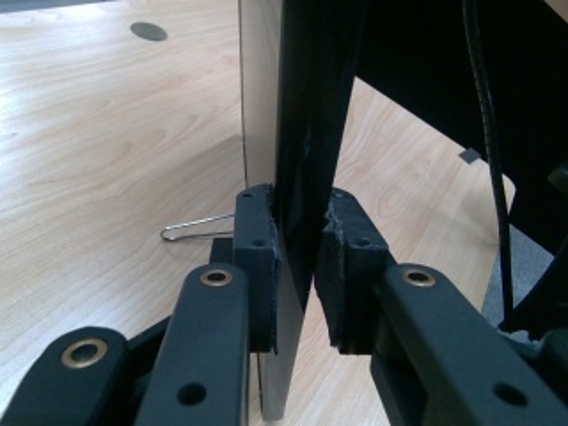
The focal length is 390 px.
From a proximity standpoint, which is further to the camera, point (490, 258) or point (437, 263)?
point (490, 258)

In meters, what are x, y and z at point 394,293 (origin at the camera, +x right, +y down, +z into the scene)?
(0.020, 0.015, 0.072)

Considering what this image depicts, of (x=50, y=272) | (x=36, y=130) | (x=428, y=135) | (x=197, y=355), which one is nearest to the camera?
(x=197, y=355)

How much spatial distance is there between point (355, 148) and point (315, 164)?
0.430 m

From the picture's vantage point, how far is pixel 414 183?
1.598ft

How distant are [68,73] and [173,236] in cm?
23.1

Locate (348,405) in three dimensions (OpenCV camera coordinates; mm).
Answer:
(44, 134, 270)

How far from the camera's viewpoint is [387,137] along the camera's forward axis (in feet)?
1.782

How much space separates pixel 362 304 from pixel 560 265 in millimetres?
426

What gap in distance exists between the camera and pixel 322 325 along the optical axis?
12.01 inches

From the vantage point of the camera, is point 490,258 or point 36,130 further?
point 490,258

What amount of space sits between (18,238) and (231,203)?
0.562ft

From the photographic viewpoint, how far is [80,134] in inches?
13.33

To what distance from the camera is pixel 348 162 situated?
469mm

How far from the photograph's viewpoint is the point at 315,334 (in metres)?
0.298

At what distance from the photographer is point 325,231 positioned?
0.306 feet

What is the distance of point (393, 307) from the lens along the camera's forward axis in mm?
72
